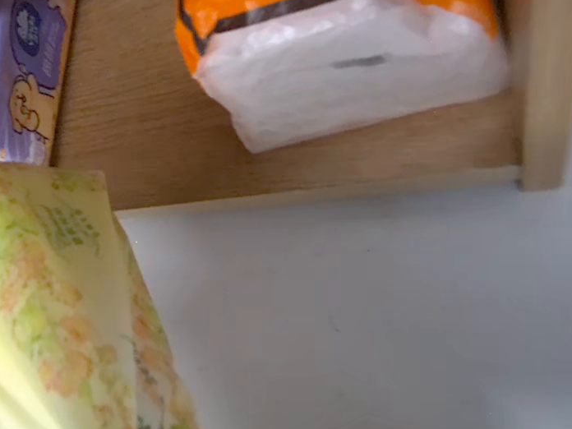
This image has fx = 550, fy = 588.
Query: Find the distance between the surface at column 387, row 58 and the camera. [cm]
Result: 17.6 cm
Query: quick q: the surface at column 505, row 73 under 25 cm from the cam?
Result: Yes
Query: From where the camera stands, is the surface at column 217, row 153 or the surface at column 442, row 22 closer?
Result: The surface at column 442, row 22
